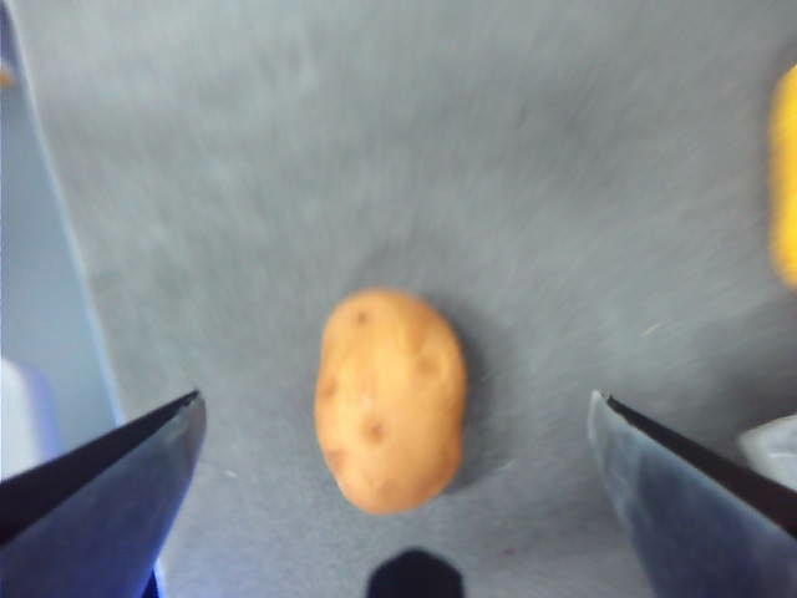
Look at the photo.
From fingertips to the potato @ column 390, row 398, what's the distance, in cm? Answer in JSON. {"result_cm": 7.8}
